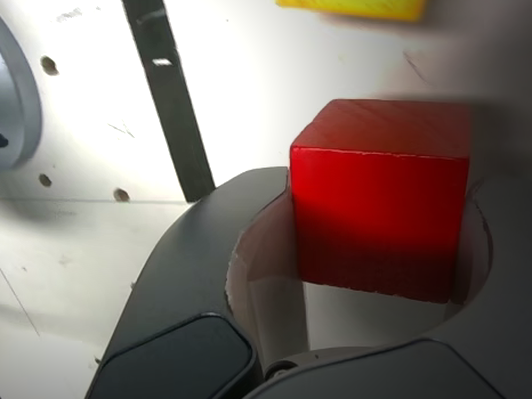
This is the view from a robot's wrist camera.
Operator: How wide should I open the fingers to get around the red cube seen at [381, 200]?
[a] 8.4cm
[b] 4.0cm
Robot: b
